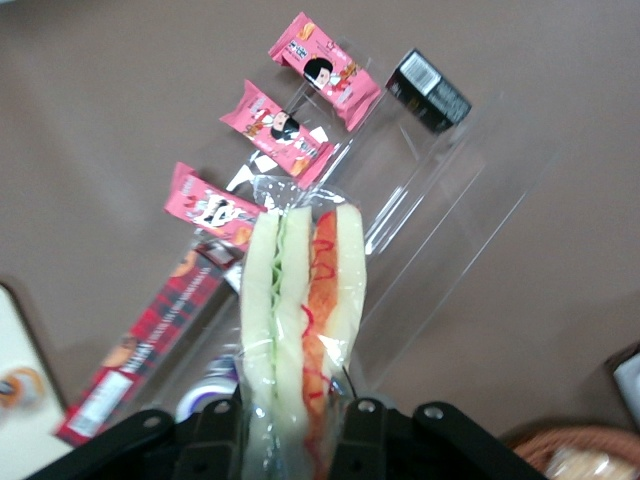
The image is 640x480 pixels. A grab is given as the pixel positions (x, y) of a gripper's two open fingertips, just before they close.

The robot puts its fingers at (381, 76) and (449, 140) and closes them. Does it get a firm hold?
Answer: Yes

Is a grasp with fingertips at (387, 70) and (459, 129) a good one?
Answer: Yes

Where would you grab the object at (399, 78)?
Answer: [[400, 127], [449, 72]]

